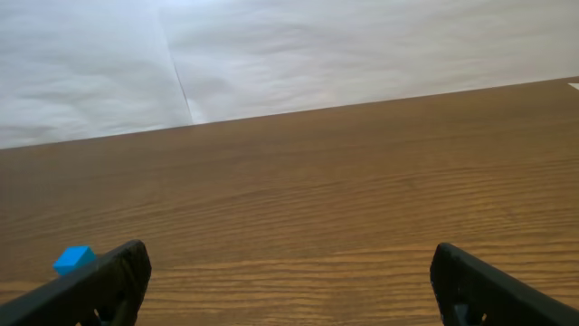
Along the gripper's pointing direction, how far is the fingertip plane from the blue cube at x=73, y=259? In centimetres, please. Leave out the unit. 15.3
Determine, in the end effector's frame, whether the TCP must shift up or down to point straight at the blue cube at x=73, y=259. down
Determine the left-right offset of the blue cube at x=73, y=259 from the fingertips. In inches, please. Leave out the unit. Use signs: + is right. -9.2
